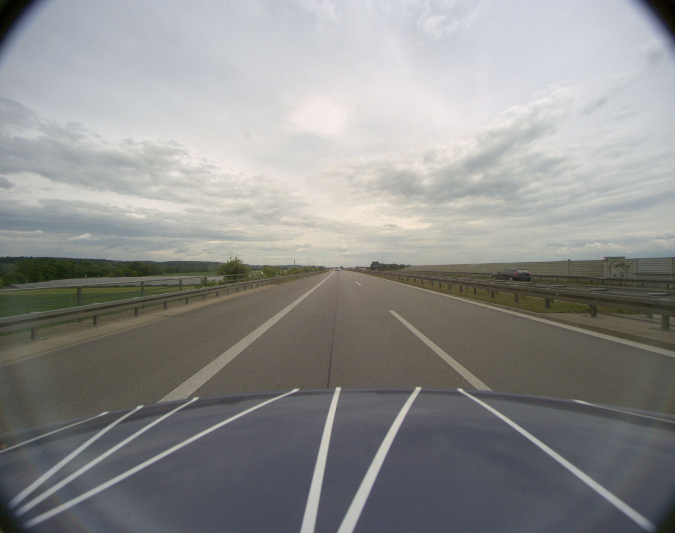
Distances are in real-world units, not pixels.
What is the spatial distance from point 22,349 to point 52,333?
146 cm

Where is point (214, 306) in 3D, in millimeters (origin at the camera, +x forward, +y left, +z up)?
(11046, 5790, -1762)

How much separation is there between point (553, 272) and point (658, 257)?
29.8 ft

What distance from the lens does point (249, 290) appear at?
18.3 meters

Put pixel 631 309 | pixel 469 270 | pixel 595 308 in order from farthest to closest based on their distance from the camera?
pixel 469 270 > pixel 595 308 > pixel 631 309

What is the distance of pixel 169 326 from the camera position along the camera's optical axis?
7.38 metres

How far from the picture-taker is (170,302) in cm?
913

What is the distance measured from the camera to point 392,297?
12302 mm

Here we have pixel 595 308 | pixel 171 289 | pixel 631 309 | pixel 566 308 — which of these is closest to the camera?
pixel 631 309

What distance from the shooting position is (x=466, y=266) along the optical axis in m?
44.1

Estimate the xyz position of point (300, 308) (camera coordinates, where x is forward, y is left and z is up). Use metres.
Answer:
(9.77, 1.56, -1.62)

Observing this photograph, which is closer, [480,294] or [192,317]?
[192,317]

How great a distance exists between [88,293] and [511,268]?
4020 cm

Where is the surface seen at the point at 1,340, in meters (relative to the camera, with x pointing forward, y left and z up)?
(4.57, 6.50, -1.37)

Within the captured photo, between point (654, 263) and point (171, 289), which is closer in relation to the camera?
point (171, 289)

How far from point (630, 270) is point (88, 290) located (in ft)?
107

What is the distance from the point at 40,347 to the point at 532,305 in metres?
14.2

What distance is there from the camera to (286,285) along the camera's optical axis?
23.7 m

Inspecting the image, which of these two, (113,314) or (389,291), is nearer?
(113,314)

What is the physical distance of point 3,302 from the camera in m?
5.42

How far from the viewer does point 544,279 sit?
2100 cm

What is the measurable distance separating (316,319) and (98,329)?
6.27 metres

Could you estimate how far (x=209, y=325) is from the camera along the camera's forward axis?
7266 mm
